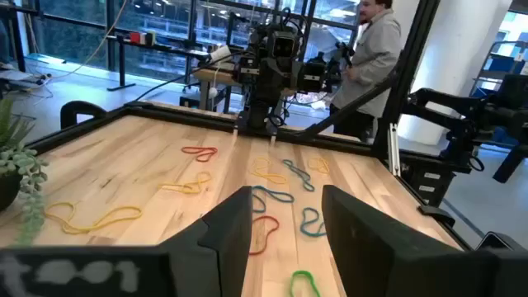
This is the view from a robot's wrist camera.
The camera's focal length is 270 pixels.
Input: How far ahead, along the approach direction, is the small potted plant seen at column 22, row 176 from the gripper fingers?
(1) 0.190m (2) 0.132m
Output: (1) 0.190m
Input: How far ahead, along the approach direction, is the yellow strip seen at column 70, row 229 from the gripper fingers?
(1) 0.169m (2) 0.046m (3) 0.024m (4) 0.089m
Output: (1) 0.169m
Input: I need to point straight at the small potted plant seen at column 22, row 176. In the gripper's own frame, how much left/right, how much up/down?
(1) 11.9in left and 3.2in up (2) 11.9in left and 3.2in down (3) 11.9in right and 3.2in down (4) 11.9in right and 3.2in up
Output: (2) 11.9in left and 3.2in down
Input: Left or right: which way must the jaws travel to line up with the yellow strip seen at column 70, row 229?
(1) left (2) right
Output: (1) left
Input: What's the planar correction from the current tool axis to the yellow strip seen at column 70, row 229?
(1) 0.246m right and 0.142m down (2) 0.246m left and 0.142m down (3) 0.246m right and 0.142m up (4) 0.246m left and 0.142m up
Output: (2) 0.246m left and 0.142m down
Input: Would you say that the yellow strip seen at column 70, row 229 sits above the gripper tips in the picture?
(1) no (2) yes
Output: (1) no
